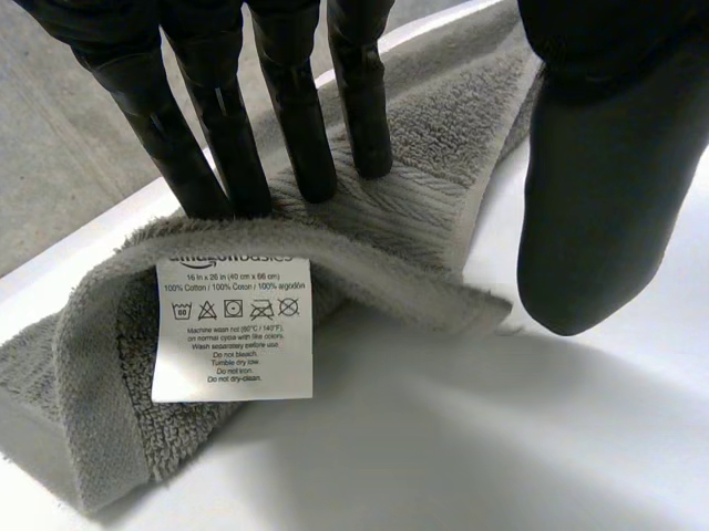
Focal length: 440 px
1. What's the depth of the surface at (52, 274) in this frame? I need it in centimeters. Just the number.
44.3
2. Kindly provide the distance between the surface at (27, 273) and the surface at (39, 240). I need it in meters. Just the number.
0.086
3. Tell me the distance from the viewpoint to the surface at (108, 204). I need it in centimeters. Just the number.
61.5
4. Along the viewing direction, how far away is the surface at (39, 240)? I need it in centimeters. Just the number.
57.0
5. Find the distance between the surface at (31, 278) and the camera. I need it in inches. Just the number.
18.6
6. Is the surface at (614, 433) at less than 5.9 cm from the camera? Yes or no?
no
